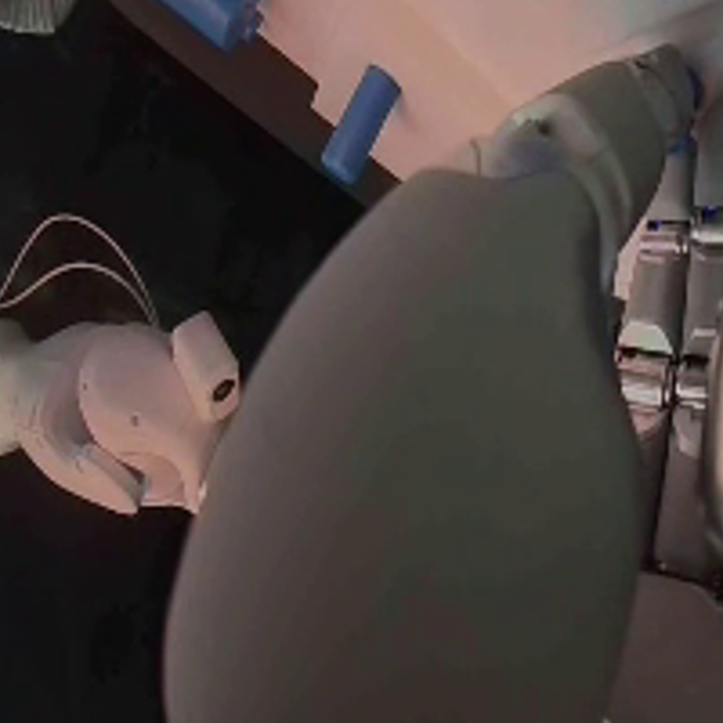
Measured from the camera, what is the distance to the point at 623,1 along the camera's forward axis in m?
0.080

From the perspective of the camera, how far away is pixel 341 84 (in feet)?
0.751

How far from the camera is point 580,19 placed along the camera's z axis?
0.095 m

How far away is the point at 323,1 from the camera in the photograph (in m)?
0.183

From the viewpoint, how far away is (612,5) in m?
0.083

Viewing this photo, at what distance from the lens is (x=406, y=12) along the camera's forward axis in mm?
148

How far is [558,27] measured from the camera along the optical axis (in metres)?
0.105

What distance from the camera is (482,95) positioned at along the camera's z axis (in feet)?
0.524
